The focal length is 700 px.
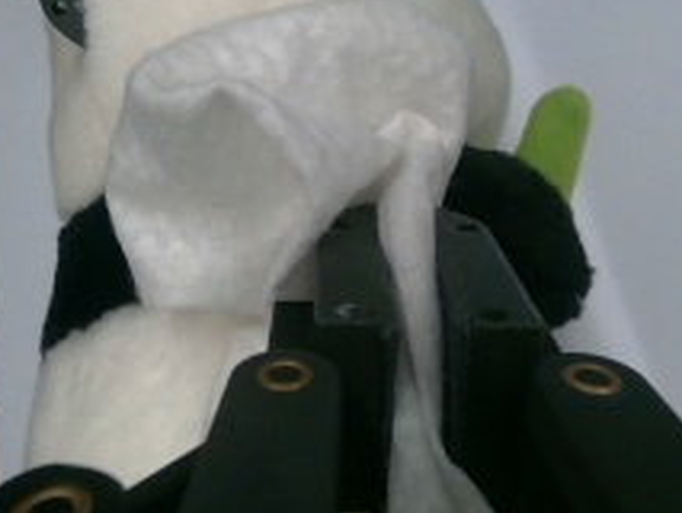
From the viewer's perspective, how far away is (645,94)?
0.287 metres

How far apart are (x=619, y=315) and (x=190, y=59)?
0.205m

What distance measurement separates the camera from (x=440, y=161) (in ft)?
0.358

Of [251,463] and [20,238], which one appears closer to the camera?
[251,463]

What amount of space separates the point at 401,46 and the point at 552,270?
0.172 feet

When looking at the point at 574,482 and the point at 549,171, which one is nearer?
the point at 574,482

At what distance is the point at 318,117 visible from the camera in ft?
0.330

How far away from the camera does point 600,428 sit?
63 millimetres

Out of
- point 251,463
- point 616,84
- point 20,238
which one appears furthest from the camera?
point 616,84

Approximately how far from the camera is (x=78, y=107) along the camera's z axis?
135mm

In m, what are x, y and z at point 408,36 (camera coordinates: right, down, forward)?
(0.010, -0.034, 0.107)

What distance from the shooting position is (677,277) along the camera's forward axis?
0.856ft

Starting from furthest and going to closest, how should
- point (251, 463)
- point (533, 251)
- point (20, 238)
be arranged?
1. point (20, 238)
2. point (533, 251)
3. point (251, 463)

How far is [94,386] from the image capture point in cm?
10.0

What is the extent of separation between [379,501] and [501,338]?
0.073 ft

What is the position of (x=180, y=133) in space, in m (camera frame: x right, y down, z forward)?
(-0.023, -0.017, 0.097)

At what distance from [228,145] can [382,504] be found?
0.166 ft

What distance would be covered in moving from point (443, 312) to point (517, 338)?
0.60 inches

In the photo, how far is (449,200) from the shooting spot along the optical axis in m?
0.127

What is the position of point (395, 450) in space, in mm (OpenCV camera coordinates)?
(6, 22, 80)

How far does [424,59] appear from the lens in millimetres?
108

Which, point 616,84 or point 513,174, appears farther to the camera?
point 616,84
